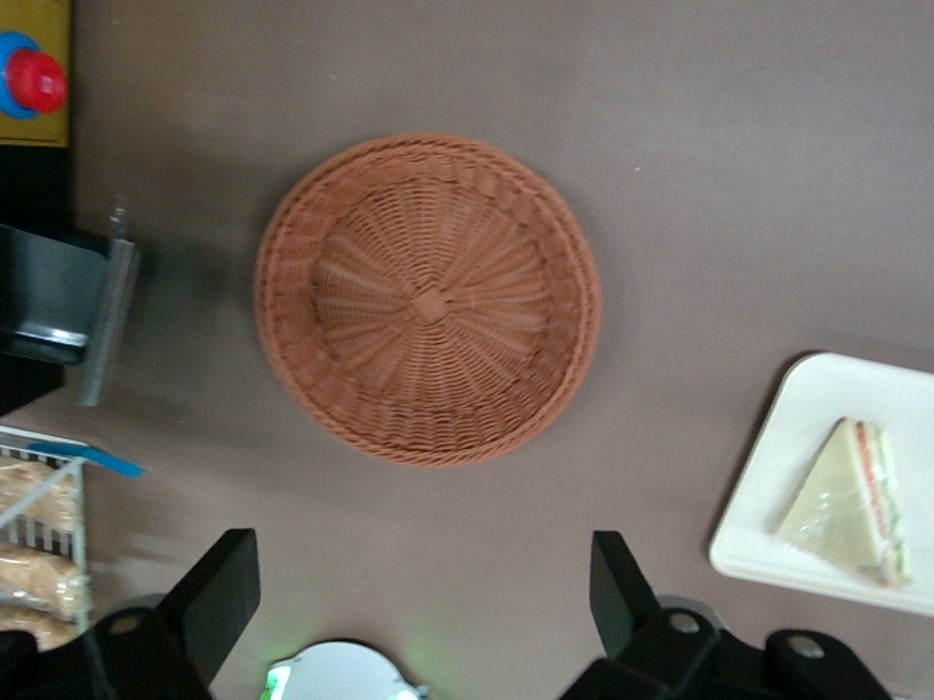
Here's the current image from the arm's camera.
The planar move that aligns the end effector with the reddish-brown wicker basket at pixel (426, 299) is 3 cm to the left and 5 cm up.
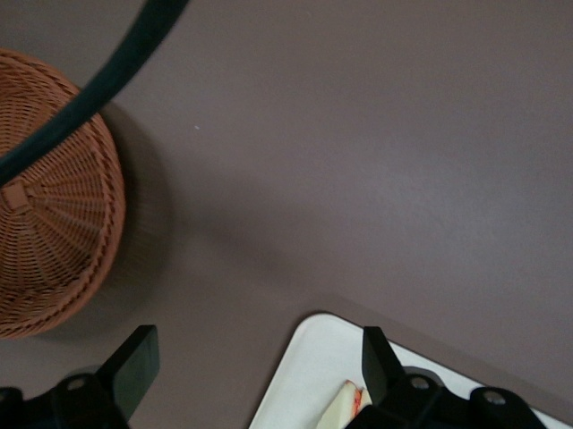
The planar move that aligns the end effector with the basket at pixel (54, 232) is 25 cm to the left and 0 cm up.
